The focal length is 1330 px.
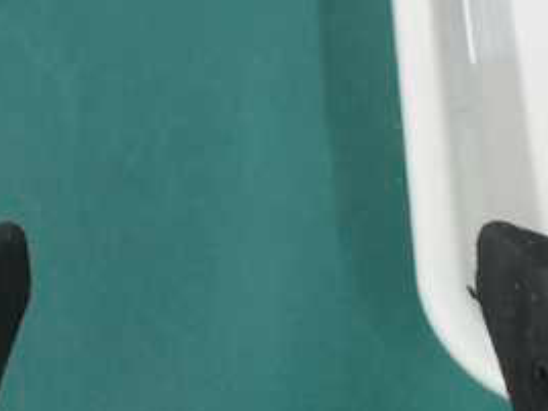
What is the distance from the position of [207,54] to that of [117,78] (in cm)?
2.5

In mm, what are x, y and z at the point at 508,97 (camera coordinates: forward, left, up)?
(348, -61, 28)

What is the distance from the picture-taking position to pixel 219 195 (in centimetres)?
33.2

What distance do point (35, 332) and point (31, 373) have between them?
0.010 m

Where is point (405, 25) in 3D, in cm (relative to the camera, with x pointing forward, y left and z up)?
(30.9, -3.1, 4.2)

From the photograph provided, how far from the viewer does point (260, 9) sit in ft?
1.171

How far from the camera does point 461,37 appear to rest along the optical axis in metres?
0.352

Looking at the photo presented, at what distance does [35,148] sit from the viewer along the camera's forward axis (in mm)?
334

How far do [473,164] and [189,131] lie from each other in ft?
0.239

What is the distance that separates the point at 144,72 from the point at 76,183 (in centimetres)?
3.6

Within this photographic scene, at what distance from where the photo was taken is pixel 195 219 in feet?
1.079

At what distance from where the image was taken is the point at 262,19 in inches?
13.99

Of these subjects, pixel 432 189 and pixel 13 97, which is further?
pixel 13 97

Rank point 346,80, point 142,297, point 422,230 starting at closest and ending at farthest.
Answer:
point 422,230 < point 142,297 < point 346,80

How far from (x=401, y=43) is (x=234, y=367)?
0.085m

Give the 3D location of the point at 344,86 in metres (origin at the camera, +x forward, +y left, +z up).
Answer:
(0.349, -0.018, 0.031)

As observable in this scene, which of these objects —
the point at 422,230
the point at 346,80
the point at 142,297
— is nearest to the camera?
the point at 422,230

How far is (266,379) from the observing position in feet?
1.026

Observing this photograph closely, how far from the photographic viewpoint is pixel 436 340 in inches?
12.63

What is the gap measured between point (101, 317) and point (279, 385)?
4.5cm

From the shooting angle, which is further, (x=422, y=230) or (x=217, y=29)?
(x=217, y=29)

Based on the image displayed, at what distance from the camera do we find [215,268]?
32.4cm

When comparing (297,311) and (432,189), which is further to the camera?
(297,311)
